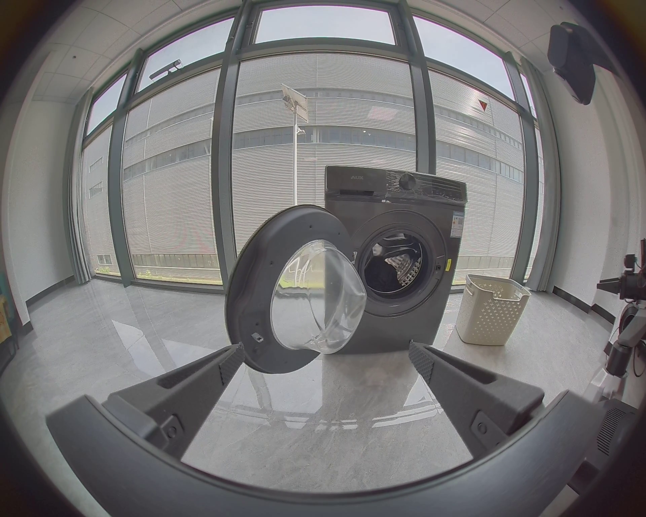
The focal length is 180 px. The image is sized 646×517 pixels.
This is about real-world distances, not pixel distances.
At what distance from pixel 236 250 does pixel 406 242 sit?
1.201 m

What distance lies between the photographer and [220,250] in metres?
1.144

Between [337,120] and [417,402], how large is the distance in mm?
1640

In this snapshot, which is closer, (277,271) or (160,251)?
(277,271)

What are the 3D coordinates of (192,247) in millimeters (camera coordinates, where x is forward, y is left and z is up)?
(1294, 1112, 93)

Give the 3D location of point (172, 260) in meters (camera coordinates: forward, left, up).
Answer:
(1.329, 1.409, -0.022)

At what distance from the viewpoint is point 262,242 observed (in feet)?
0.981

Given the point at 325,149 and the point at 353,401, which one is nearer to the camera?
the point at 353,401

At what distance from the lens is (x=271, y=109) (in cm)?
100.5

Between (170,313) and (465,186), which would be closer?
(465,186)

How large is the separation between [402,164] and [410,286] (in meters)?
0.922

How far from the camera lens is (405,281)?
752 millimetres

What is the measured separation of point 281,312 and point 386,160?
123.6cm

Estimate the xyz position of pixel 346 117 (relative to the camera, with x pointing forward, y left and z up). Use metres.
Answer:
(1.024, -0.170, 0.995)

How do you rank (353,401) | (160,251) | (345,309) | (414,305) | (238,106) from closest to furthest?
(345,309), (353,401), (414,305), (238,106), (160,251)

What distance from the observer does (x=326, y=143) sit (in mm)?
1084

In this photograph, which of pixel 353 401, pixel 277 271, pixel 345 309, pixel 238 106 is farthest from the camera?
pixel 238 106

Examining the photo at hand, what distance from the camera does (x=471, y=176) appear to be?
105.9 centimetres

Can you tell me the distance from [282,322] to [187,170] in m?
1.495

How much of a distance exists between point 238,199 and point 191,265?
2.478 ft

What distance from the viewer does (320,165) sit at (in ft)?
3.704

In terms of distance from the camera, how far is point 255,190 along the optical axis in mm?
1178

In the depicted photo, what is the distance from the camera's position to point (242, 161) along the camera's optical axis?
1.117m
